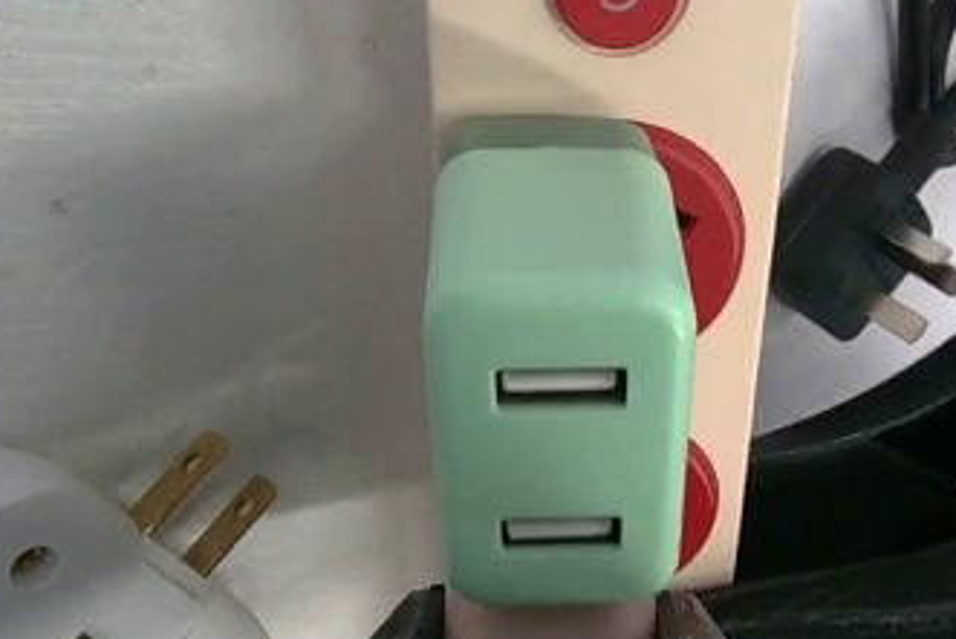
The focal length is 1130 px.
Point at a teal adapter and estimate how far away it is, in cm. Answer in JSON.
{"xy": [561, 333], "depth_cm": 10.6}
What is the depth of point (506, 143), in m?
0.126
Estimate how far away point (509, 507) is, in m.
0.117
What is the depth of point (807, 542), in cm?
22.8
